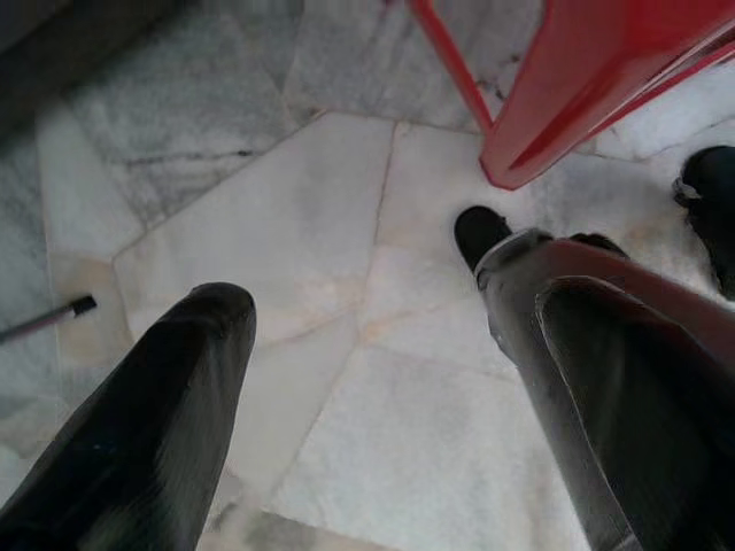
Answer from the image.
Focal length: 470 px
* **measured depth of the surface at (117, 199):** 690 millimeters
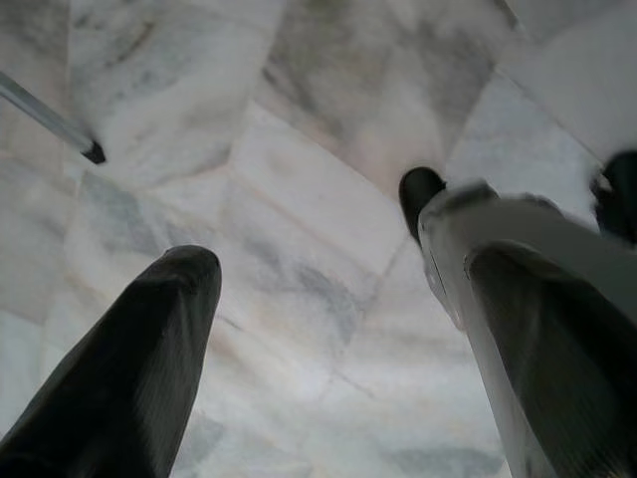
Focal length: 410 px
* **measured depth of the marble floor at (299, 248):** 623 millimeters
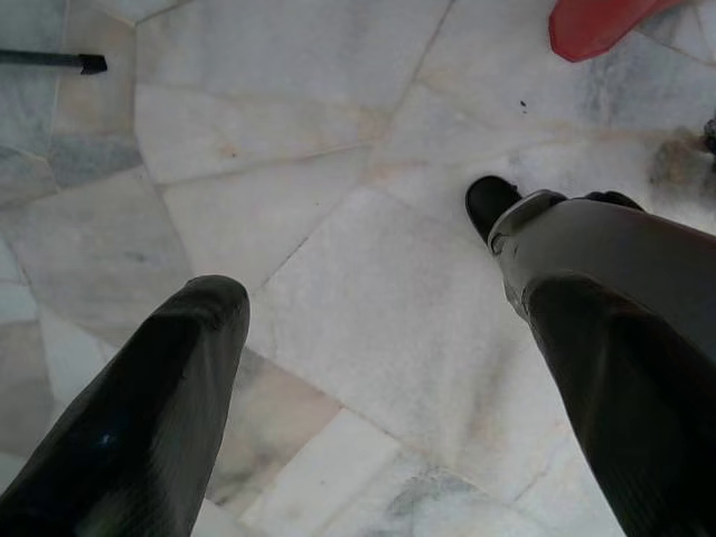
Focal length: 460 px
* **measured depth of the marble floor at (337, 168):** 630 millimeters
